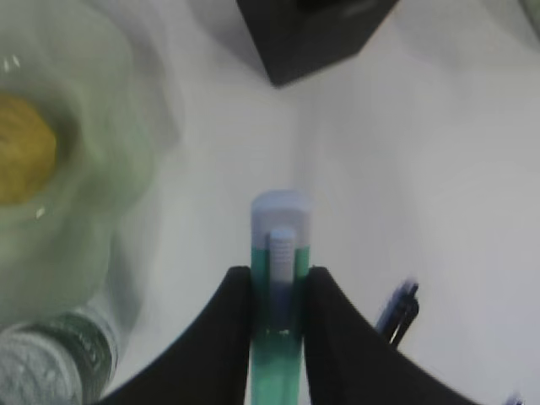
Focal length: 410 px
Which is the more distant of point x=71, y=376 and point x=208, y=149?
A. point x=208, y=149
B. point x=71, y=376
-> A
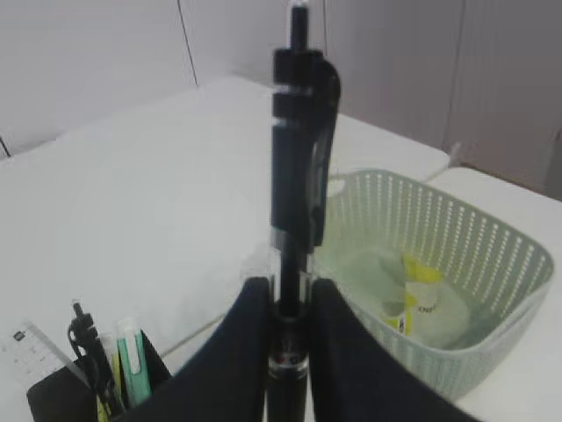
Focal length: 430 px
Which is the more distant of point x=234, y=193 and point x=244, y=40?
A. point x=234, y=193
B. point x=244, y=40
-> B
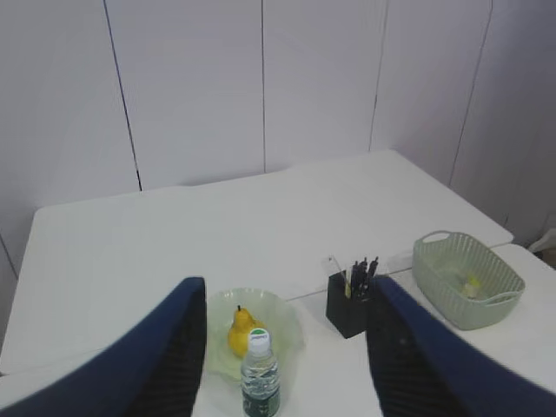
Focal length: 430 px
Which is the more distant of point x=102, y=23 and point x=60, y=175?
A. point x=60, y=175
B. point x=102, y=23
-> A
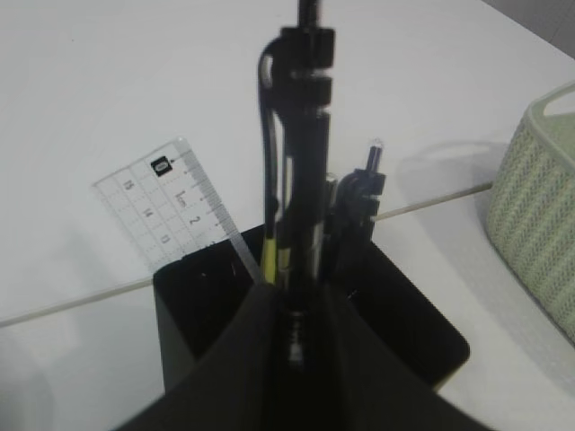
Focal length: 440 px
Which is the more distant of point x=506, y=66 and point x=59, y=270?
A. point x=506, y=66
B. point x=59, y=270
-> A
